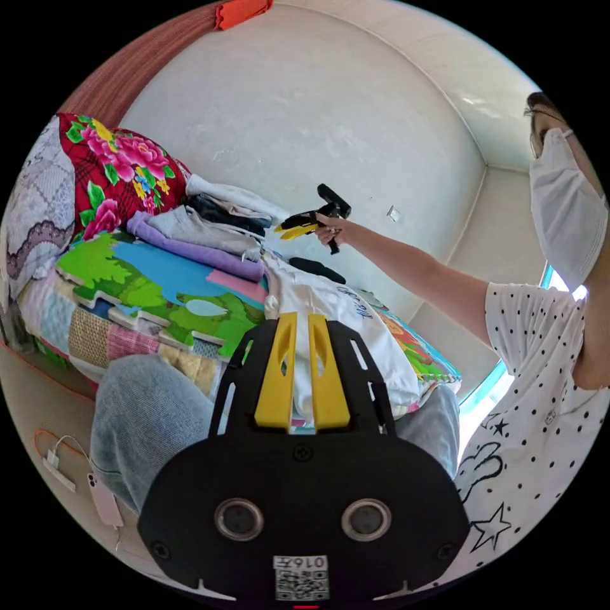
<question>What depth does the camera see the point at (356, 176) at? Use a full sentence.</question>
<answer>Looking through the camera, the point at (356, 176) is about 124.3 cm away.</answer>
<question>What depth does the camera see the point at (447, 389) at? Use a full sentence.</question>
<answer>Looking through the camera, the point at (447, 389) is about 57.5 cm away.</answer>
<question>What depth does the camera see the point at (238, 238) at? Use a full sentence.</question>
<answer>Looking through the camera, the point at (238, 238) is about 68.7 cm away.</answer>
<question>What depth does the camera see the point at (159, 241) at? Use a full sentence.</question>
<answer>Looking through the camera, the point at (159, 241) is about 39.4 cm away.</answer>
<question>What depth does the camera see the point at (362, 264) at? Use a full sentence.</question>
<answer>Looking through the camera, the point at (362, 264) is about 170.2 cm away.</answer>
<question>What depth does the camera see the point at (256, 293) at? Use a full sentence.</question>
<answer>Looking through the camera, the point at (256, 293) is about 50.3 cm away.</answer>
